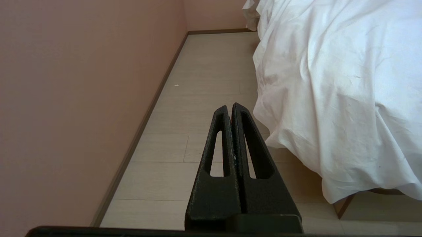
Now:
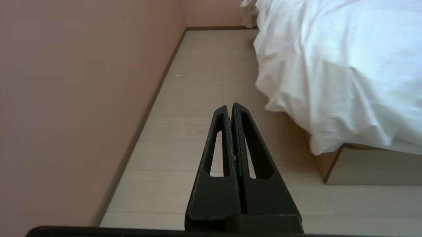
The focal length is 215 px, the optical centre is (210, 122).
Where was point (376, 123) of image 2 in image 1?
[415, 180]
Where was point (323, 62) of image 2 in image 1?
[338, 94]
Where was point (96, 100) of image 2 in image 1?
[72, 129]
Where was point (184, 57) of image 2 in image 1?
[184, 64]
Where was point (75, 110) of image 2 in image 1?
[42, 145]
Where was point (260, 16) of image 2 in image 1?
[260, 23]
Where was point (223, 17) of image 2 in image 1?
[226, 20]
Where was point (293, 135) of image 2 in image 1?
hidden
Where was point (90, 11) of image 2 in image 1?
[61, 27]
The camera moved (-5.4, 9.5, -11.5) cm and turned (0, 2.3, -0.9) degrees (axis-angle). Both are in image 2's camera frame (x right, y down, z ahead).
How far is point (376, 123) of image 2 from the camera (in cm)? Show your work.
In image 1: (415, 180)
Lens distortion: small
Without the rotation = (415, 180) rotated by (0, -2.3, 0.9) degrees = (398, 181)
Disparity in y = 181 - 123 = 58 px
Pixels from centre = 181 - 122 = 59 px
Depth = (focal length * move down - pixels from centre * move ahead) / disparity = (215 * 9.5 - 59 * (-11.5)) / 58 = (2042.5 - (-678.5)) / 58 = 2721 / 58 = 46.9 cm
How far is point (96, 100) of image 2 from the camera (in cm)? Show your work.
In image 1: (72, 129)
Lens distortion: small
Without the rotation = (72, 129) rotated by (0, -2.3, 0.9) degrees = (59, 127)
Disparity in x = 59 - 96 = -37 px
Pixels from centre = 59 - 210 = -151 px
Depth = (focal length * move right - pixels from centre * move ahead) / disparity = (215 * (-5.4) - (-151) * (-11.5)) / (-37) = (-1161 - 1736.5) / (-37) = -2897.5 / (-37) = 78.3 cm
